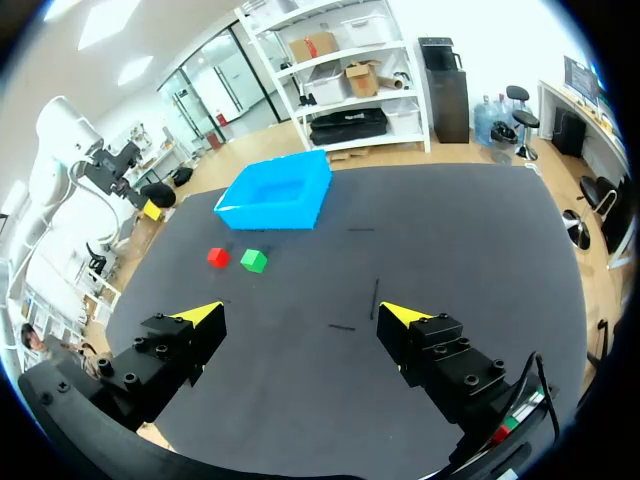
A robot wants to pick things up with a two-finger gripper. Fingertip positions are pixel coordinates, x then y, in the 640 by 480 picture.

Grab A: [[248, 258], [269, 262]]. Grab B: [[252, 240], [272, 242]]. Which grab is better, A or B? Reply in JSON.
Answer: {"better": "A", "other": "misses"}

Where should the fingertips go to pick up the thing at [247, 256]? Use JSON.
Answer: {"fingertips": [[239, 268], [269, 271]]}

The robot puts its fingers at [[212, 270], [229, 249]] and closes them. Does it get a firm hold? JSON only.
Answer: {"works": true}

